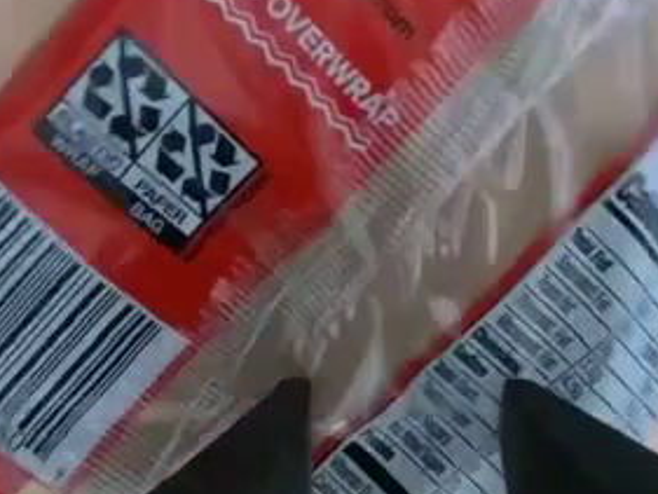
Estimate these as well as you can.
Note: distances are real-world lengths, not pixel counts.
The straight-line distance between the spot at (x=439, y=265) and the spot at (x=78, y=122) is 1.9 inches.
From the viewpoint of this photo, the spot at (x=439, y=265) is 4.0 inches away.
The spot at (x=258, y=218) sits 3.8 inches from the camera.
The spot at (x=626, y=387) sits 4.1 inches from the camera.
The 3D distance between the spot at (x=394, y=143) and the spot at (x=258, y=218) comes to 0.8 inches.
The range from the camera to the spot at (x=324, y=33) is 3.6 inches.
